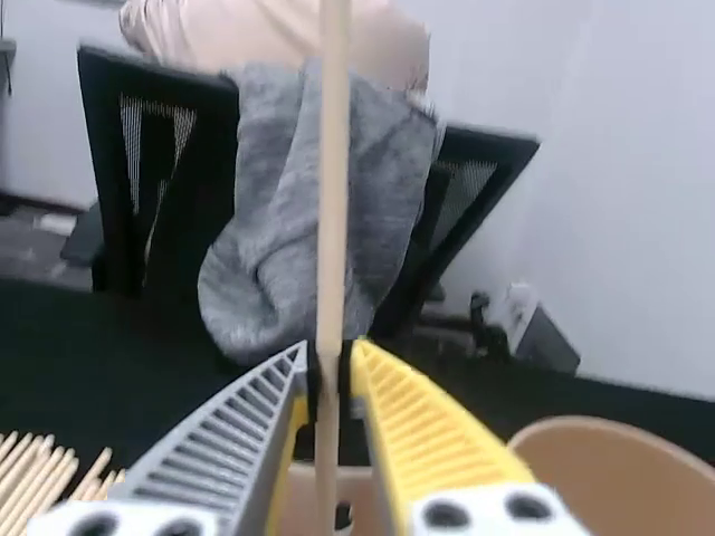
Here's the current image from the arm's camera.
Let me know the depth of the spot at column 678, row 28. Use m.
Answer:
1.104 meters
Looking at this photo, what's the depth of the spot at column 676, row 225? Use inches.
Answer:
40.2 inches
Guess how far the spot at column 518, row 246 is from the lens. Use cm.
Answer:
160.0 centimeters
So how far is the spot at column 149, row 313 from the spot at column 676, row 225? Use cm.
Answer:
101.8 centimeters
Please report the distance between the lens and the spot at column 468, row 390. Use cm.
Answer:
47.1 centimeters
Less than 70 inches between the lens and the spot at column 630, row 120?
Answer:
yes
